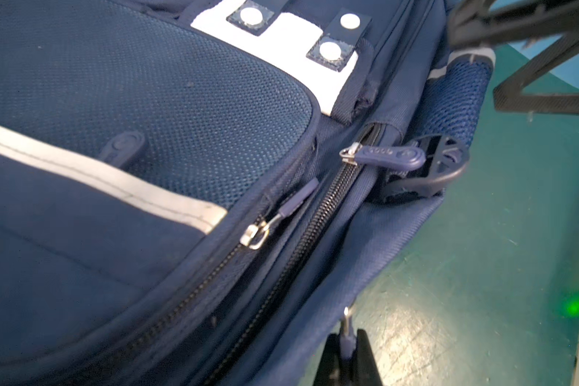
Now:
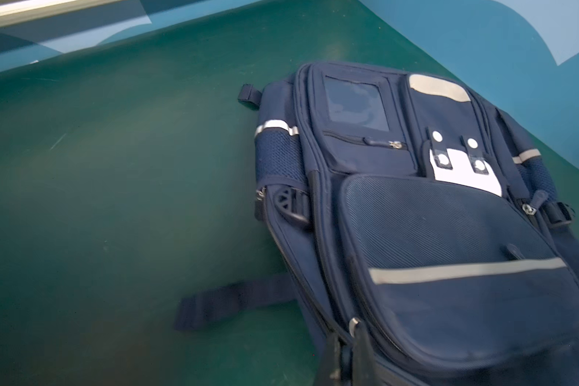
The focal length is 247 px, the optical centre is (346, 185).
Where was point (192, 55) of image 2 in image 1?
out of view
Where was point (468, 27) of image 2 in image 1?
out of view
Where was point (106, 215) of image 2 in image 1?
out of view
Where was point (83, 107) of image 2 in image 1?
out of view
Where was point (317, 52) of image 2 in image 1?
out of view
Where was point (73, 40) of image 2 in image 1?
out of view
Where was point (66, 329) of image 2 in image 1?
out of view
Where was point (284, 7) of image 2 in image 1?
out of view
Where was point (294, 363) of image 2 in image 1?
out of view
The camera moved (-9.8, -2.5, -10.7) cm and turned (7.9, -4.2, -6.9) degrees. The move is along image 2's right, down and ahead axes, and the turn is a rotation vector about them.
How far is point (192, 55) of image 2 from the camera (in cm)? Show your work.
Match in image 1: out of view, so can't triangulate
Depth by eye ≈ 34.0 cm
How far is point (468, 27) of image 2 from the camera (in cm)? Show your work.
Match in image 1: out of view, so can't triangulate
Depth by eye ≈ 44.8 cm
